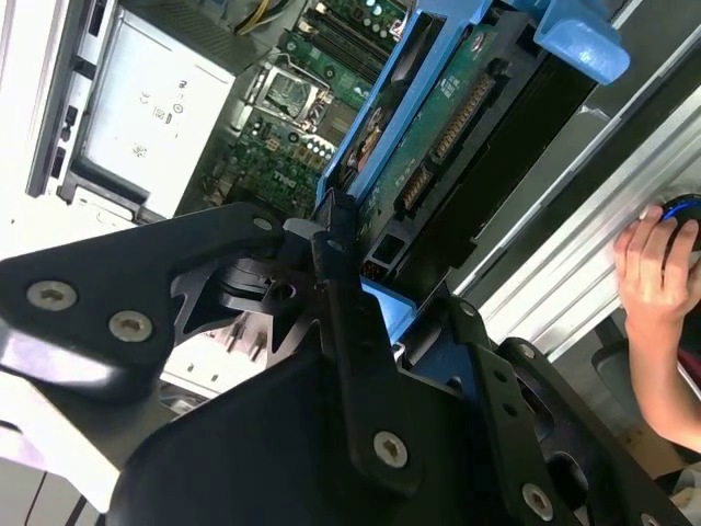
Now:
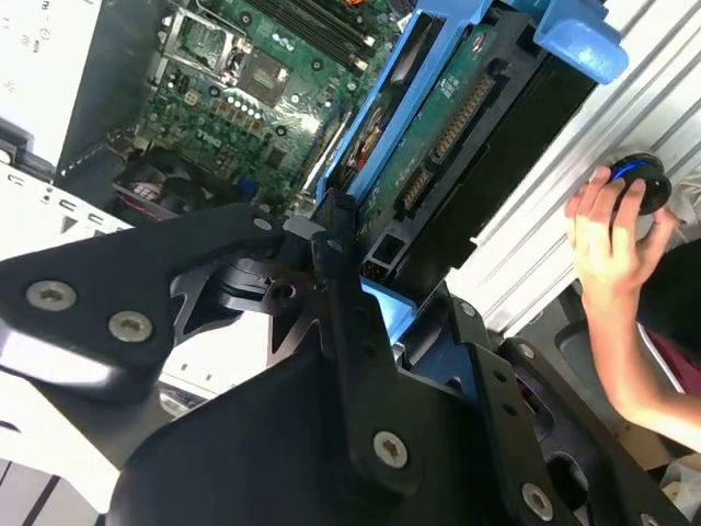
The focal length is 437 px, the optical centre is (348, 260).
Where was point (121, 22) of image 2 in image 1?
[236, 90]
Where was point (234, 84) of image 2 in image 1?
[314, 131]
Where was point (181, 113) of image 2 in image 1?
[259, 157]
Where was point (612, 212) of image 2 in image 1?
[665, 251]
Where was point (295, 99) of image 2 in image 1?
hidden
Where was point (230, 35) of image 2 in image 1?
[315, 88]
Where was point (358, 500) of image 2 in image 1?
on the gripper
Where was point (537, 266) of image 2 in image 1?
[583, 294]
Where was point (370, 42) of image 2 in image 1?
hidden
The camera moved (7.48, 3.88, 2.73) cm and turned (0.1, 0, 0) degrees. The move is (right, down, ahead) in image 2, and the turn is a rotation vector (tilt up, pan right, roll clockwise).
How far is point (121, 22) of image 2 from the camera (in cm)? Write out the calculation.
Match in image 1: (236, 90)
Lens distortion: small
Corrected for the turn = (236, 90) rotated by (-0.1, 0, 0) degrees = (236, 91)
Shift in x = 236 - 121 = 115 px
Pixels from centre = 236 - 348 = -112 px
Depth = (focal length × move right - pixels from centre × move ahead) / shift = (437 × 7.48 - (-112) × 2.73) / 115 = (3268.76 - (-305.76)) / 115 = 3574.52 / 115 = 31.1 cm
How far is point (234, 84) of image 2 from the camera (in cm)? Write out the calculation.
Match in image 1: (314, 131)
Lens distortion: small
Corrected for the turn = (314, 131) rotated by (-0.1, 0, 0) degrees = (314, 132)
Shift in x = 314 - 234 = 80 px
Pixels from centre = 314 - 348 = -34 px
Depth = (focal length × move right - pixels from centre × move ahead) / shift = (437 × 7.48 - (-34) × 2.73) / 80 = (3268.76 - (-92.82)) / 80 = 3361.58 / 80 = 42.0 cm
